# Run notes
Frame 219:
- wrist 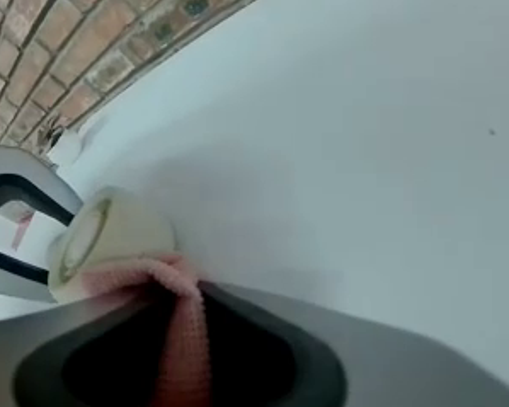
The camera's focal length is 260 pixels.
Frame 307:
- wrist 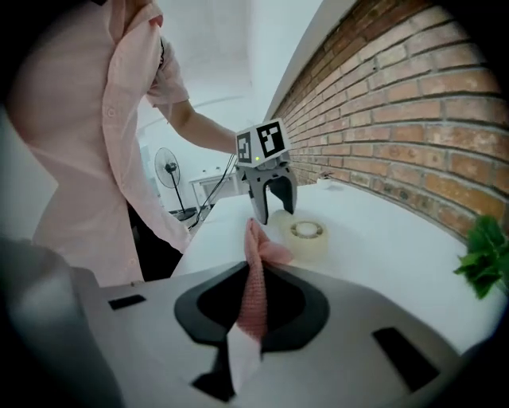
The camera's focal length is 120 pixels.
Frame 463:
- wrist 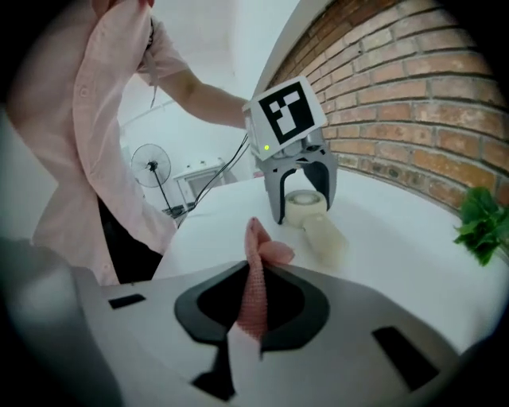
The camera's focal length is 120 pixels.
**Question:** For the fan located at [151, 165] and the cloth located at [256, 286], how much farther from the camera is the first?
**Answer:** about 161.1 cm

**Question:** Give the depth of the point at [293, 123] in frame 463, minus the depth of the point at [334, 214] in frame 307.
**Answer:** -16.7 cm

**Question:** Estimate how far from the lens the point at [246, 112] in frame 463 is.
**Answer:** about 11.5 cm

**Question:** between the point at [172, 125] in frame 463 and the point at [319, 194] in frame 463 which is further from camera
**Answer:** the point at [172, 125] in frame 463

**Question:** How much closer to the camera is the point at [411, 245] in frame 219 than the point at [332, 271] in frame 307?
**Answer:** 5.2 cm

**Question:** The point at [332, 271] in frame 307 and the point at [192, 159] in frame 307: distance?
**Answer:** about 258.2 cm

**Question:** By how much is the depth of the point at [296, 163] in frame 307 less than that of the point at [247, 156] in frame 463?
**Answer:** 112.8 cm

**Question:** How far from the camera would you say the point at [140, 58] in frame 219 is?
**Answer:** about 32.6 cm

